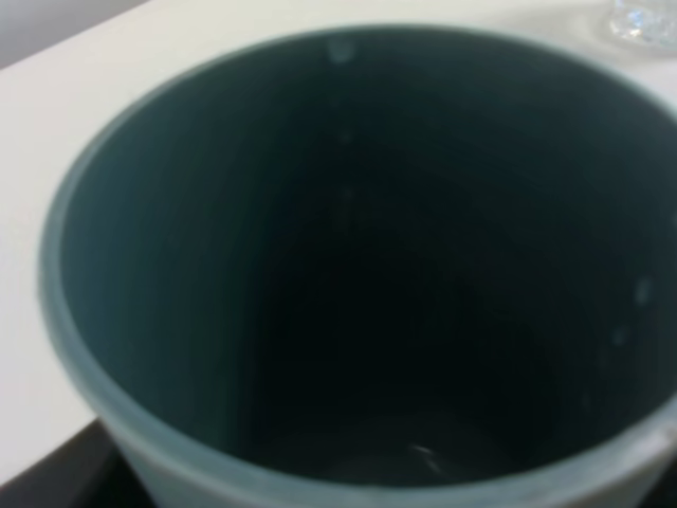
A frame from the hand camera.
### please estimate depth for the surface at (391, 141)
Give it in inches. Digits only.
4.8

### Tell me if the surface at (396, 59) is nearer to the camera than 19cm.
yes

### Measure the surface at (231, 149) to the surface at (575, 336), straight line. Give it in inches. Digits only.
2.7

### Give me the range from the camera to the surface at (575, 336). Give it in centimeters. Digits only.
11.5

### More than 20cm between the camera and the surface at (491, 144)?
no

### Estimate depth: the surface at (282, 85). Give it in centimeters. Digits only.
11.0

